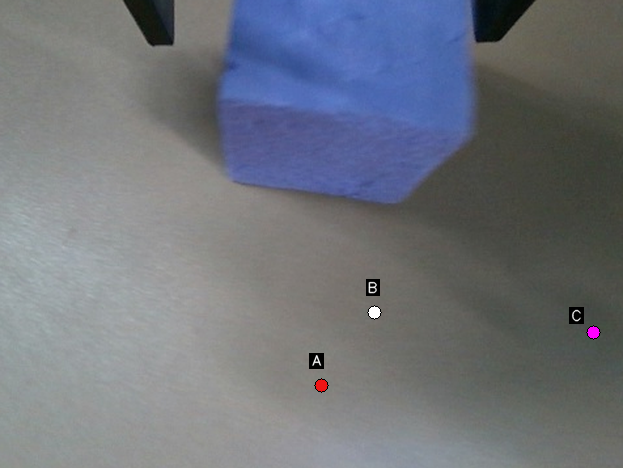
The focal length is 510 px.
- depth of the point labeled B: 6.5 inches
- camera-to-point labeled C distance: 6.8 inches
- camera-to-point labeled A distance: 6.3 inches
